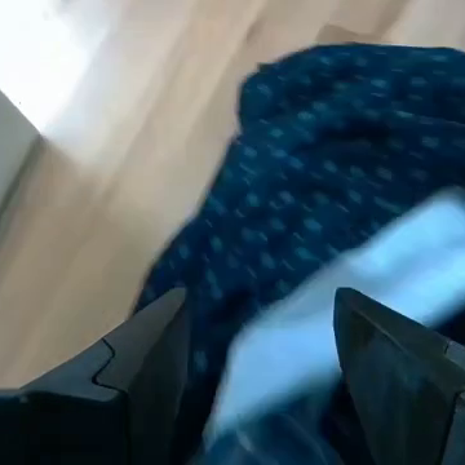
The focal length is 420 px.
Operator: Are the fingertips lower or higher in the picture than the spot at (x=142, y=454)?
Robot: higher
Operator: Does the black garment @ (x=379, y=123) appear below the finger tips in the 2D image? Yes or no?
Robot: no
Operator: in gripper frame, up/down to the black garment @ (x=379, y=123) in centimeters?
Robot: up by 3.7 cm
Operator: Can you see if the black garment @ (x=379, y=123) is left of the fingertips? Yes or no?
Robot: no
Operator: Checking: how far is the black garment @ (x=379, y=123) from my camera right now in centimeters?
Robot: 21.2 cm
